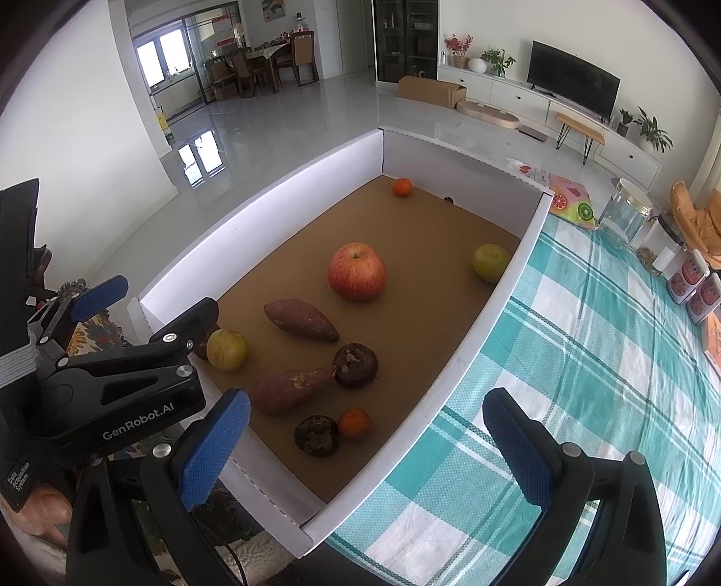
From the small orange near (355, 424) to the spot at (324, 75) it is 448 centimeters.
Of the pair the teal checked cloth near (586, 361) and the spot at (444, 224), the one farther out is the spot at (444, 224).
The estimated distance from the spot at (143, 276) to the teal checked cloth near (586, 361) is 178 centimeters.
